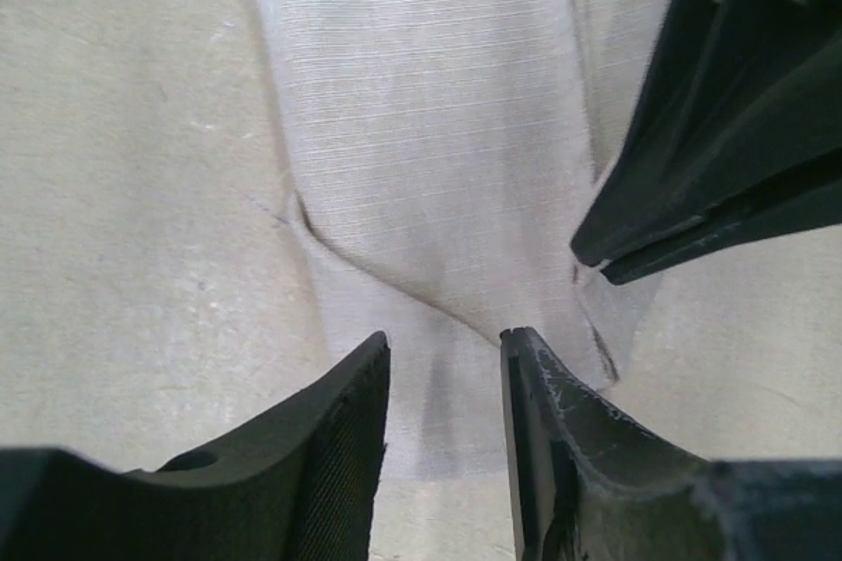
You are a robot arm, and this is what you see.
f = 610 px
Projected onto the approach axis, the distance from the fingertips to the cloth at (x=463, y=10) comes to 3.9in.
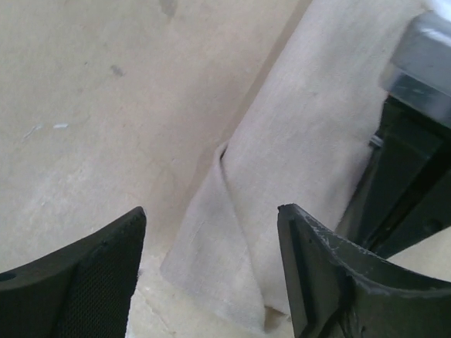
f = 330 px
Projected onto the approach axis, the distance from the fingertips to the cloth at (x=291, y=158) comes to 3.0in.
